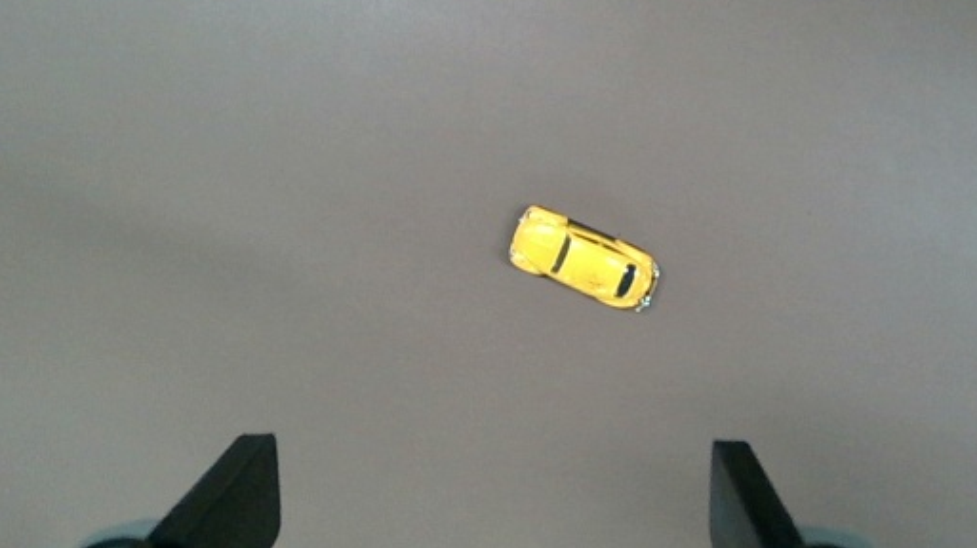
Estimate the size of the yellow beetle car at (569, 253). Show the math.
Physical span ≈ 10.8 cm
Edges: (516, 231), (654, 288)
Span in the image = √((654 - 516)² + (288 - 231)²) = 149 px
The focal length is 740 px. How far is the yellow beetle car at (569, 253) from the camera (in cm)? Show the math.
Distance from the camera = focal length × physical span / span in the image = 740 × 10.8 / 149 = 53.6 cm
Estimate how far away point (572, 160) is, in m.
0.559
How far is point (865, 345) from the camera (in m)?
0.550
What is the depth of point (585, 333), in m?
0.564
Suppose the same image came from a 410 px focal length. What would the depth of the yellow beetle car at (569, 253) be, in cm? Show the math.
Distance from the camera = focal length × physical span / span in the image = 410 × 10.8 / 149 = 29.7 cm
